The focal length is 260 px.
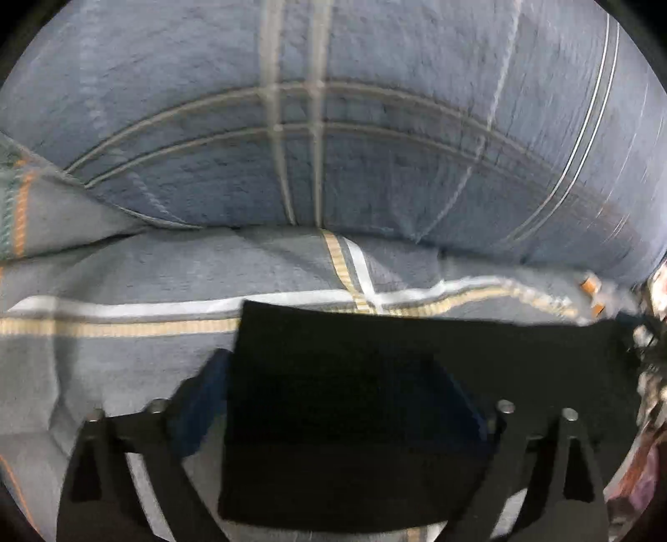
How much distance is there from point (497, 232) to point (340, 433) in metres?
0.154

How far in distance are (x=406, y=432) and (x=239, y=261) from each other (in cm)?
11.7

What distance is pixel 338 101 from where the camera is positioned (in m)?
0.076

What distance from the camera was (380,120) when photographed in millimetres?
83

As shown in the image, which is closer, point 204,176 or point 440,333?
point 204,176

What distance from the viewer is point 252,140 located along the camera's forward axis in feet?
0.281

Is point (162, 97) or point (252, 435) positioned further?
point (252, 435)

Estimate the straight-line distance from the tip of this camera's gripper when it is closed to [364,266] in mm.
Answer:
45

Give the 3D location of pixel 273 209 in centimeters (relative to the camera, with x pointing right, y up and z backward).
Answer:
(-2.9, 3.4, -12.1)

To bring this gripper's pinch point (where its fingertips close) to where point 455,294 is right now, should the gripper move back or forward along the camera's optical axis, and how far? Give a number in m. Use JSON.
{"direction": "forward", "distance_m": 0.023}

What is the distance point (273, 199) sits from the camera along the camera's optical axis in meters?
0.115

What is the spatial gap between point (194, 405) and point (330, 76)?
0.121 metres

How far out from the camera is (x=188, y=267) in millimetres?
123

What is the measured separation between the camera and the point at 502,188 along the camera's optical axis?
111 millimetres

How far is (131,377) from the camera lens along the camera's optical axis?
0.292 feet

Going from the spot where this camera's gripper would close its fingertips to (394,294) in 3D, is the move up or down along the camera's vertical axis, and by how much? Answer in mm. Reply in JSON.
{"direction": "up", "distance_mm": 27}

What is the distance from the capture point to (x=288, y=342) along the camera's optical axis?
11.2cm

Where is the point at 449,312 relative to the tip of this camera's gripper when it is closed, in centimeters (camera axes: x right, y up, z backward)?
(7.1, 1.5, -1.4)

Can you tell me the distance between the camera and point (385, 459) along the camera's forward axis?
8.6cm

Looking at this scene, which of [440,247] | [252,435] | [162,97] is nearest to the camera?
[162,97]

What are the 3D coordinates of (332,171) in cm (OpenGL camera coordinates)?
(0.0, 4.6, -10.3)

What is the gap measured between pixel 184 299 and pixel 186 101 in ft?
0.305

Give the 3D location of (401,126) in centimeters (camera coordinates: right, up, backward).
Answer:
(2.7, 6.0, -8.5)

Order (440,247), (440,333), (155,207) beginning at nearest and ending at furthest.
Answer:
(155,207)
(440,333)
(440,247)

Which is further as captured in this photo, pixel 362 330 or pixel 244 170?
pixel 362 330

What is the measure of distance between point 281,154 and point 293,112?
0.020 meters

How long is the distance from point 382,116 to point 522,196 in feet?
0.331
